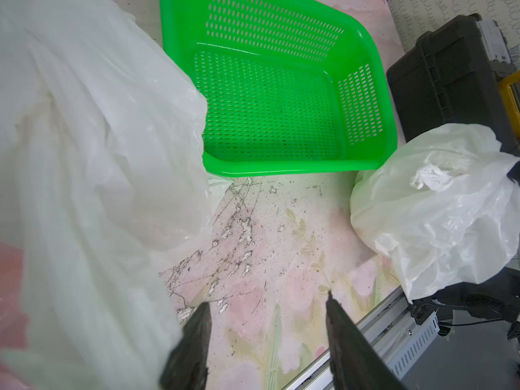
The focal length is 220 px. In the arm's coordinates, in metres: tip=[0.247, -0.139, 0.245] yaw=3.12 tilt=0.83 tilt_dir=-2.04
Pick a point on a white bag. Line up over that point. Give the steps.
White bag: pixel (439, 212)
Where the gripper would land: (195, 271)
Gap right in the picture ≈ 0.285 m
Gap up in the picture ≈ 0.072 m
Picture right, in the arm's axes = (cos(yaw), sin(yaw)) = (cos(3.12), sin(3.12)) = (-1.000, 0.022)
Picture up, in the arm's axes = (-sin(yaw), cos(yaw)) = (-0.022, -1.000)
Move = gap right × picture right + gap up × picture up = 0.285 × (-1.000, 0.022) + 0.072 × (-0.022, -1.000) = (-0.287, -0.066) m
Goal = tip + move = (0.247, -0.139) + (-0.287, -0.066) = (-0.040, -0.205) m
Length of the move = √((-0.287)² + (-0.066)²) = 0.294 m
Lined up already (within 0.02 m)? 0.294 ≥ 0.02, so no
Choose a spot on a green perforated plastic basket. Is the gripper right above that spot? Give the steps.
Green perforated plastic basket: pixel (281, 61)
Where the gripper would land: (195, 271)
Gap right in the picture ≈ 0.128 m
Gap up in the picture ≈ 0.359 m
Picture right, in the arm's axes = (cos(yaw), sin(yaw)) = (cos(3.12), sin(3.12)) = (-1.000, 0.022)
Picture up, in the arm's axes = (-sin(yaw), cos(yaw)) = (-0.022, -1.000)
Move = gap right × picture right + gap up × picture up = 0.128 × (-1.000, 0.022) + 0.359 × (-0.022, -1.000) = (-0.136, -0.356) m
Goal = tip + move = (0.247, -0.139) + (-0.136, -0.356) = (0.111, -0.495) m
Length of the move = √((-0.136)² + (-0.356)²) = 0.381 m
Lined up (within 0.02 m)? 0.381 ≥ 0.02, so no
